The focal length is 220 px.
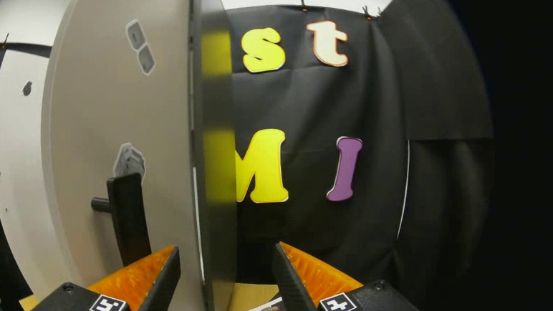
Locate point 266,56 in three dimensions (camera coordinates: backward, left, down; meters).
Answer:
(-0.857, 0.015, -0.495)

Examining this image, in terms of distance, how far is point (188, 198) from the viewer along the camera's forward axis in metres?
0.297

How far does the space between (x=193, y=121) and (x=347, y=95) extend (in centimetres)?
75.4

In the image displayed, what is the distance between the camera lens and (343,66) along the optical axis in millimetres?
864

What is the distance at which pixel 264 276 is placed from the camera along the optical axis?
88.7 centimetres

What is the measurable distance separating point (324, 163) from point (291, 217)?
0.952 ft

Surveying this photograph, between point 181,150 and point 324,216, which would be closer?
point 181,150

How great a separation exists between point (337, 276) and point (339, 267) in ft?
3.303

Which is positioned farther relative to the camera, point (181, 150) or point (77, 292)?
point (181, 150)

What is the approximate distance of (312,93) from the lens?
2.836 ft

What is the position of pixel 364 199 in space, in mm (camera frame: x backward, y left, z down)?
(-890, -408, 206)

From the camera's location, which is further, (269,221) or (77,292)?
(269,221)

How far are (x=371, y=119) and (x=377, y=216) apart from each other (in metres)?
0.487

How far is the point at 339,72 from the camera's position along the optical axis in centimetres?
86.4

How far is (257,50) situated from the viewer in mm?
857

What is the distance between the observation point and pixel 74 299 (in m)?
0.035

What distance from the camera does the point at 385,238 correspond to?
0.886 meters
